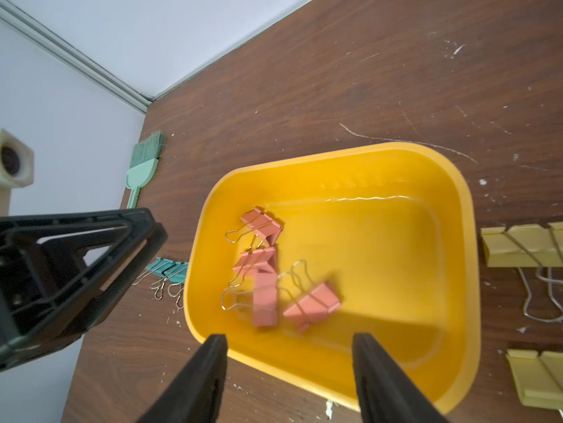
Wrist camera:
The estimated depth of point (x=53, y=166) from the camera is 0.509 meters.
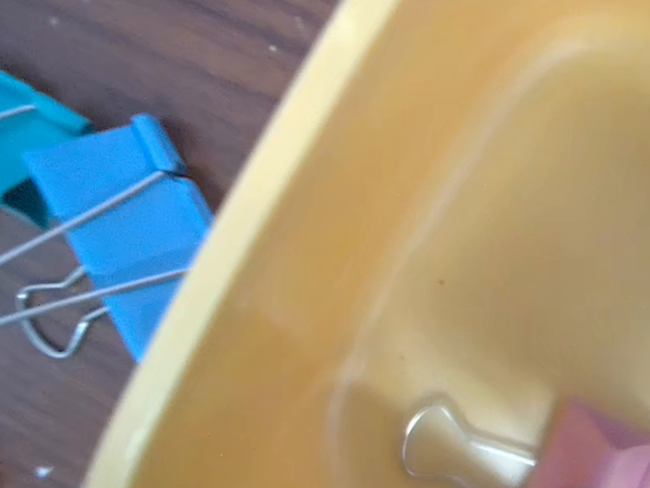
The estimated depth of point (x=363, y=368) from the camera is 0.137 meters.
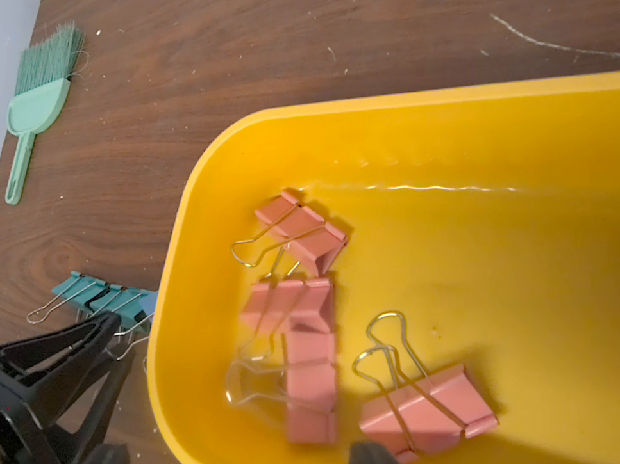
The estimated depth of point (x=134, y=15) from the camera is 0.423 meters.
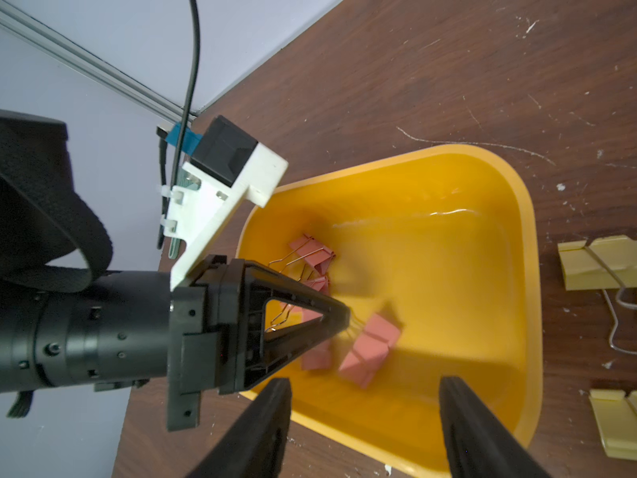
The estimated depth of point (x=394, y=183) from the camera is 0.194 meters.
